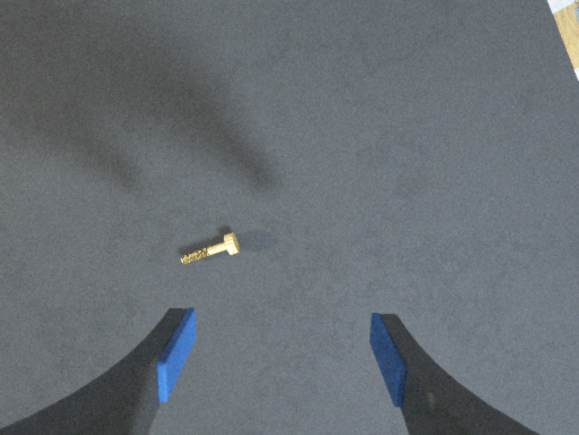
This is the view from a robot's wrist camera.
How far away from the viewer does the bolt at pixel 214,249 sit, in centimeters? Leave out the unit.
22.2

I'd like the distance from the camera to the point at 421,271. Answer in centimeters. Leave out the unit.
23.3

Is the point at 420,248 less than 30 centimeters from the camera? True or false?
true

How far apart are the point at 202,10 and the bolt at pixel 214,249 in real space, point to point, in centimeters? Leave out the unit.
13.0

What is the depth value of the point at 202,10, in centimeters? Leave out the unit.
20.9

